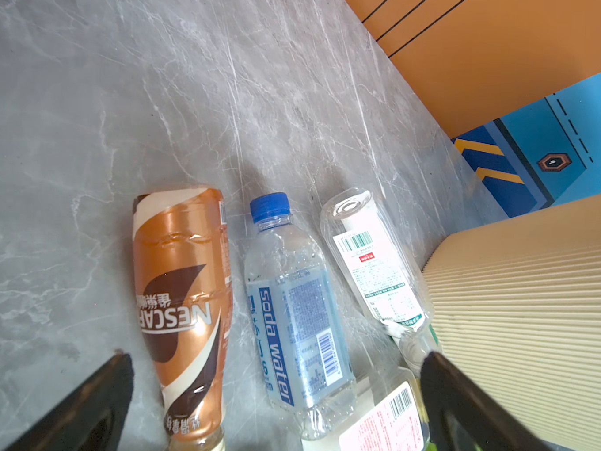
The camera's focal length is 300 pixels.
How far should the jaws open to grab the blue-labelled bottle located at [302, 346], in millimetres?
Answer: A gripper closing on the blue-labelled bottle located at [302, 346] needs an opening of about 65 millimetres.
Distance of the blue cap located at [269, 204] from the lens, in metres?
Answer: The z-distance from the camera to the blue cap located at [269, 204] is 0.235 metres.
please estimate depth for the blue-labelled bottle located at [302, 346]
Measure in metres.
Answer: The blue-labelled bottle located at [302, 346] appears at a camera distance of 0.203 metres.
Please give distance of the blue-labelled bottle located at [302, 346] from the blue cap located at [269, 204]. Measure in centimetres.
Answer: As the crow flies, the blue-labelled bottle located at [302, 346] to the blue cap located at [269, 204] is 9.9 centimetres.
